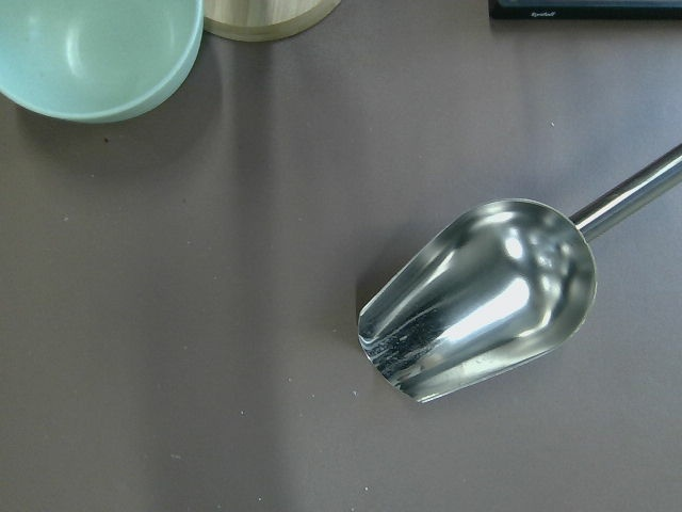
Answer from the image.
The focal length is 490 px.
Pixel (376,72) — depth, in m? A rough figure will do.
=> Around 0.33 metres.
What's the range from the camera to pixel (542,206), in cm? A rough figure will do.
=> It's about 28 centimetres away.
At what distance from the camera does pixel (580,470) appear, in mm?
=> Its depth is about 328 millimetres.
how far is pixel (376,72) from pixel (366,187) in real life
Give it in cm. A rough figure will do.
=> roughly 8 centimetres
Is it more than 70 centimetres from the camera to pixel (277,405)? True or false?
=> False.
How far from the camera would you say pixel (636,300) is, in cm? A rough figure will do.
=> About 33 centimetres.
